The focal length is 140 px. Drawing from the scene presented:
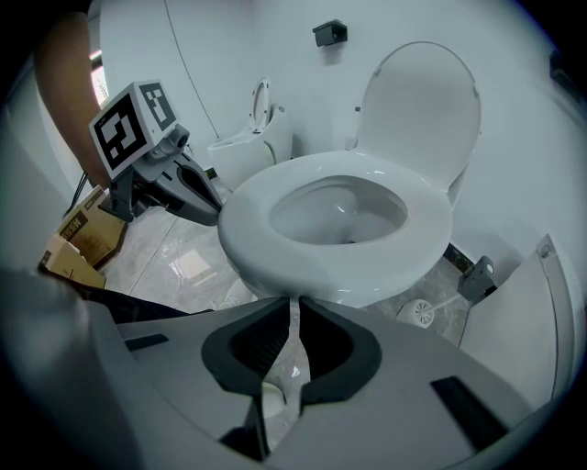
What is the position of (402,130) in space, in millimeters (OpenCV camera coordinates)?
(304, -288, 282)

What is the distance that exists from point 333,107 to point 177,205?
1.035 meters

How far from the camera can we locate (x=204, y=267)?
61.5 centimetres

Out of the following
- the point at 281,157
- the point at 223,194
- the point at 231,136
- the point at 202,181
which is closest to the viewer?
the point at 202,181

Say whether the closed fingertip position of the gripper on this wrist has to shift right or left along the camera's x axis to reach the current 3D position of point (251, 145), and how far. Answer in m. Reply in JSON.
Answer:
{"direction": "left", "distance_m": 0.264}

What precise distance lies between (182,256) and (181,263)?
2.08 inches

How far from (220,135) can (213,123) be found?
0.495 feet

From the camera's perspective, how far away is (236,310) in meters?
0.078

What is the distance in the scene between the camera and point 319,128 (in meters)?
0.878

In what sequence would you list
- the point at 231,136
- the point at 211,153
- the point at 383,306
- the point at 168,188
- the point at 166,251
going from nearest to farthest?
the point at 168,188
the point at 383,306
the point at 166,251
the point at 211,153
the point at 231,136

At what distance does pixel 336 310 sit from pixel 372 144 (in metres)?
0.484

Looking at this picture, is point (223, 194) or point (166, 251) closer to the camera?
point (166, 251)

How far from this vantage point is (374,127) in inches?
13.19

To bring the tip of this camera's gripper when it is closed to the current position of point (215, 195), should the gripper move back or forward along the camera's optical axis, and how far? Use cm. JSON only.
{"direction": "forward", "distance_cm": 8.1}

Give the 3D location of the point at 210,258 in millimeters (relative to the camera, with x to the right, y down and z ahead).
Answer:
(-435, 134, 652)

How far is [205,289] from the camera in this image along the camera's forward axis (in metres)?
0.537

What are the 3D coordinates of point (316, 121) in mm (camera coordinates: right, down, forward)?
(165, -820, 865)

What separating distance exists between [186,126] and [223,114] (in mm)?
396

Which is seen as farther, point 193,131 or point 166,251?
point 193,131

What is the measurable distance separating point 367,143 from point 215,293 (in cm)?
80.6

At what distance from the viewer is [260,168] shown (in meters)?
0.900

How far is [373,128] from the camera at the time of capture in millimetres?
339

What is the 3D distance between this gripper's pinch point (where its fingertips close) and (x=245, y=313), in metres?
0.039

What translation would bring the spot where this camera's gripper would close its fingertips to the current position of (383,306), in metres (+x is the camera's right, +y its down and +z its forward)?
(0.341, 0.222, 0.327)

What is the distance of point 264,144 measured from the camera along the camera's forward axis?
0.815 m

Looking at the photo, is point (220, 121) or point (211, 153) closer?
point (211, 153)

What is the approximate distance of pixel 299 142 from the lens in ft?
3.668
